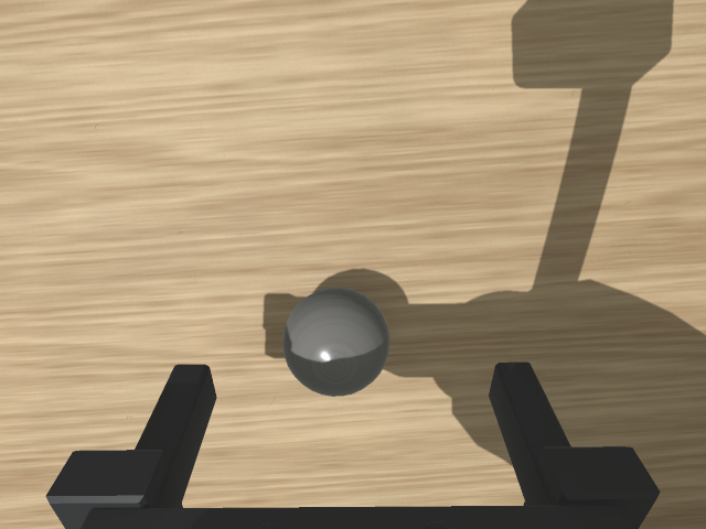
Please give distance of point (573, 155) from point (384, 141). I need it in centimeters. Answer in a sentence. The straight-line distance between point (573, 155) and point (384, 141) is 7.2 centimetres.
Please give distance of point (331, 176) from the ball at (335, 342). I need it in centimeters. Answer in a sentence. The straight-line distance between point (331, 176) and the ball at (335, 342) is 6.3 centimetres.
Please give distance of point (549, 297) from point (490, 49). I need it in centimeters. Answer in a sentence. The straight-line distance between point (549, 297) and point (490, 49) is 9.9 centimetres.
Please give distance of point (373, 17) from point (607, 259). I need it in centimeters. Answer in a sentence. The straight-line distance between point (373, 17) and point (607, 259) is 12.9 centimetres.
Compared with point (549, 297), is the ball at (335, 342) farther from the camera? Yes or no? no
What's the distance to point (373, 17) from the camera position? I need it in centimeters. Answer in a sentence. Relative to the camera, point (373, 17) sits at a depth of 15.3 centimetres.
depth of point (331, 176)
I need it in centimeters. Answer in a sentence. Point (331, 176) lies at roughly 16.8 centimetres from the camera.
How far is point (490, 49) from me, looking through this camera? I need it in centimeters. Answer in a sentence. The z-distance from the camera to point (490, 49) is 15.6 centimetres.
